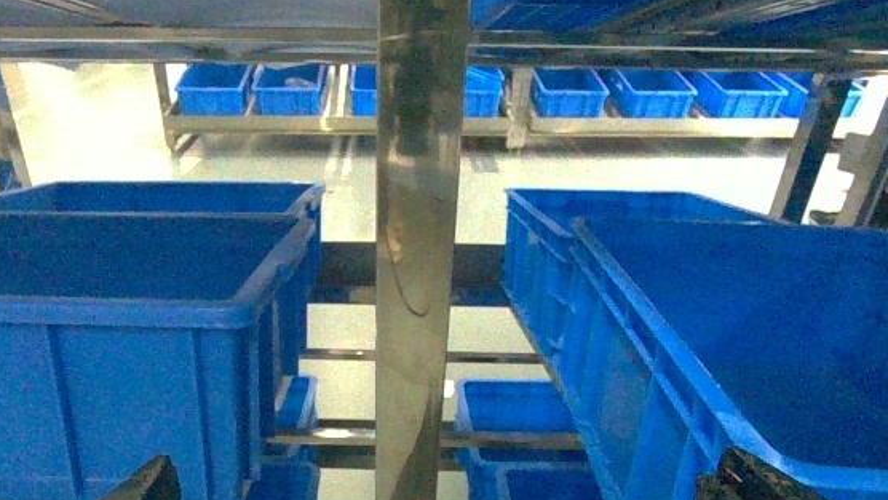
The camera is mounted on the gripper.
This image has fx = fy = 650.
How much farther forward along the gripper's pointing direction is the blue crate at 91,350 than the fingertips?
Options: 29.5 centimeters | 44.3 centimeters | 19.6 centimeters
29.5 centimeters
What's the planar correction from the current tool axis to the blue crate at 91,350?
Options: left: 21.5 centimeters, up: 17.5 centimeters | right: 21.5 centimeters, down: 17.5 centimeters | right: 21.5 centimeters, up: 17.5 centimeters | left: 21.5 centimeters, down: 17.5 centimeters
left: 21.5 centimeters, down: 17.5 centimeters
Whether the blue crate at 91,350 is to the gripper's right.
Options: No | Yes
No
